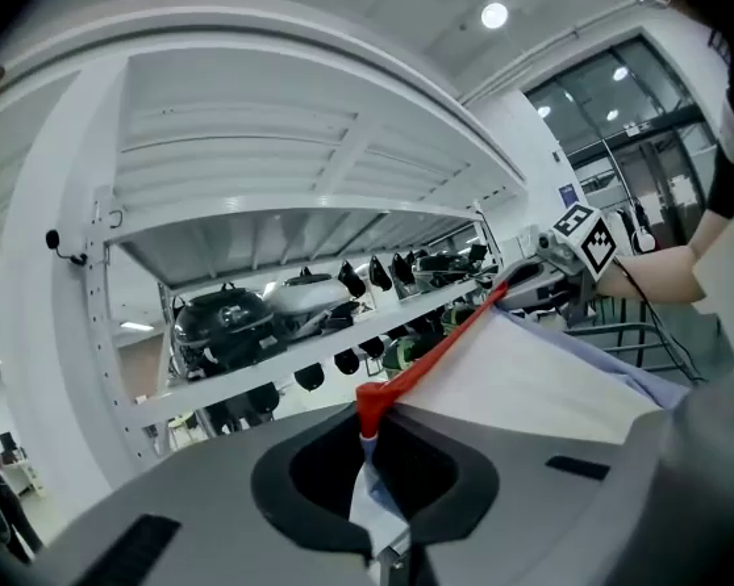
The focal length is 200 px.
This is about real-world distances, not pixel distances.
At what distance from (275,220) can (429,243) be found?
1.563m

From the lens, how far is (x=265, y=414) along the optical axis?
0.837 m

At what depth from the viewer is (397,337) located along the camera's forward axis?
56.53 inches

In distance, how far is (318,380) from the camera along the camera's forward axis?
1030 millimetres

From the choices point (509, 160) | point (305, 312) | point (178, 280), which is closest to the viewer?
point (305, 312)

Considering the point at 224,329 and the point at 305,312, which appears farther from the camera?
the point at 305,312

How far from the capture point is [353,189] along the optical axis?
2438 millimetres

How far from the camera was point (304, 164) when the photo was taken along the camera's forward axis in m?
1.699

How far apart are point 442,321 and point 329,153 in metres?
1.808

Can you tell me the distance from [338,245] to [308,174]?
1257 mm

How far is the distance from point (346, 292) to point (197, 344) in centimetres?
47.8

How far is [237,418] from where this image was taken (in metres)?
0.764

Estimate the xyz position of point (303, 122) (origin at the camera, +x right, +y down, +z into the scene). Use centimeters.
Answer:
(-47.9, -131.5, 123.2)

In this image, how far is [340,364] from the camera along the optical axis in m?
1.152

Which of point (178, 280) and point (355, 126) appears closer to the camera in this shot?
point (178, 280)

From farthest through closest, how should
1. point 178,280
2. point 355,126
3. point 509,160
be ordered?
point 509,160, point 355,126, point 178,280

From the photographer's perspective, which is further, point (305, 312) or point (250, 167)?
point (250, 167)

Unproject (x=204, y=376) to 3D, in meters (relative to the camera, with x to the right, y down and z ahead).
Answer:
(-0.386, 0.195, 0.370)

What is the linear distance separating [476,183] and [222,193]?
3.835 meters

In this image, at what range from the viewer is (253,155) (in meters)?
1.336

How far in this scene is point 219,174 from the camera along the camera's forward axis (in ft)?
4.384

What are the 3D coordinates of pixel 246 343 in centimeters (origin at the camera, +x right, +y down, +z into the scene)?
(-29.7, 12.3, 43.7)

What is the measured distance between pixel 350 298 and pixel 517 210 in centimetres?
476.6
